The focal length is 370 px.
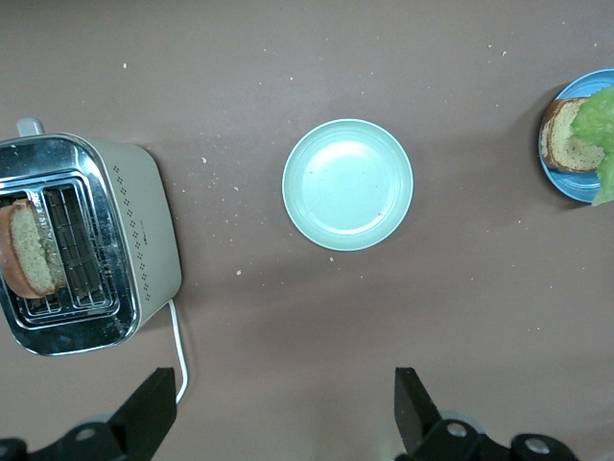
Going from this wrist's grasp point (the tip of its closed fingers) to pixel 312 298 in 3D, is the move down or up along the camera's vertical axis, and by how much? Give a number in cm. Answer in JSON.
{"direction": "down", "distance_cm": 4.3}

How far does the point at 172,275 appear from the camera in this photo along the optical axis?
1.820ft

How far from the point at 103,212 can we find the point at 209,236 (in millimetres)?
204

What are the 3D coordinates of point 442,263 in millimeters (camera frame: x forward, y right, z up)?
(614, 220, -48)

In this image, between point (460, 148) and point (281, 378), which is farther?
point (281, 378)

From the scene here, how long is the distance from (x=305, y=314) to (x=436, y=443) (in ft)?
1.74

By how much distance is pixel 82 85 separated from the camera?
55.6 centimetres

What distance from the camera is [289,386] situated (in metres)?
0.64

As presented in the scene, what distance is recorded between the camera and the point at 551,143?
0.55 m

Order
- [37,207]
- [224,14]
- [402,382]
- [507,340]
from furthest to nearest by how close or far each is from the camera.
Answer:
[507,340], [224,14], [37,207], [402,382]

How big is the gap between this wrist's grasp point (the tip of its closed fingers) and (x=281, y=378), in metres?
0.51

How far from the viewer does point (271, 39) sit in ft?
1.81

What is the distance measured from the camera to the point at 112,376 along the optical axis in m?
0.63

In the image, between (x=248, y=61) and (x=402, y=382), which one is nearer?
(x=402, y=382)

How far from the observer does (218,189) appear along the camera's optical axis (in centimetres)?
58.5

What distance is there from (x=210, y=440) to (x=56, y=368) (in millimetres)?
291

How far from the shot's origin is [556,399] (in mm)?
658

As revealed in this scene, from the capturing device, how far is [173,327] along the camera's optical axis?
2.024 feet

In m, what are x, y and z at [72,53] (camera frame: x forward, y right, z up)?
(0.548, -0.353, 0.269)

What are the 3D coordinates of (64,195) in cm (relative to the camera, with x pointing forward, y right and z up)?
(41.1, -27.4, 4.4)

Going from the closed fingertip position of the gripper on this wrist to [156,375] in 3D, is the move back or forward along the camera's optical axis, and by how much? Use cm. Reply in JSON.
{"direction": "back", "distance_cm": 2.1}

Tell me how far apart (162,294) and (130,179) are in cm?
16.2

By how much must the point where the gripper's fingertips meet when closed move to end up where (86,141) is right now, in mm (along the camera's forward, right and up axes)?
(241, -235, 164)

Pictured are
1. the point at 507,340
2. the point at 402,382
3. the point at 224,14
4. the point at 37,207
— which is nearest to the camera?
the point at 402,382

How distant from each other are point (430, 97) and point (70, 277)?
0.55 metres

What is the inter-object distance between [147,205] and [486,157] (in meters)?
0.51

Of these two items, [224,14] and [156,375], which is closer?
[156,375]
